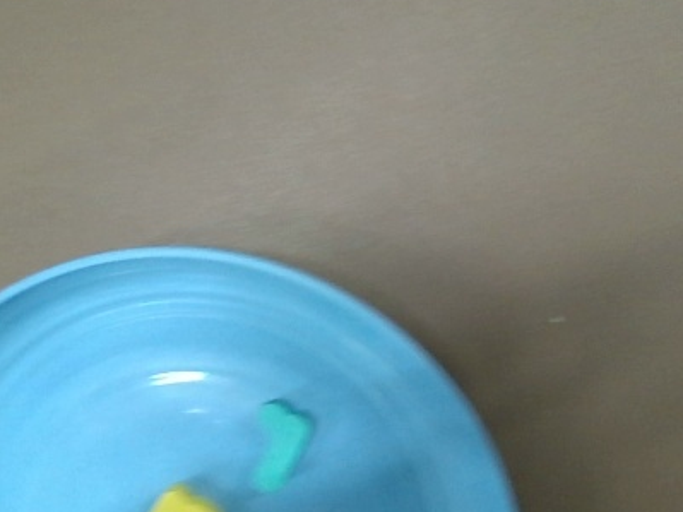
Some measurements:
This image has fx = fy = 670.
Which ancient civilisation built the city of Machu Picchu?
The Inca

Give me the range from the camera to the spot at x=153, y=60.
20.5 centimeters.

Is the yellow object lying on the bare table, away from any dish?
No, it's on the dish.

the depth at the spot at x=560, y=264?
20.3 centimeters.

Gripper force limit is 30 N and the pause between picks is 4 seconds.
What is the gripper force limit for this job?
30 N

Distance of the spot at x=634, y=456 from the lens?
20.2 centimeters.

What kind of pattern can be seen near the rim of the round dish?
It has faint concentric rings running around it just inside the rim.

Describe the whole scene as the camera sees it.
A round blue plate sits at the lower left on a plain brown surface, partly cut off by the frame. On it are a small teal piece with a bent shape and part of a yellow object at the bottom edge. The rest of the surface is mostly empty, apart from a tiny pale mark on the right.

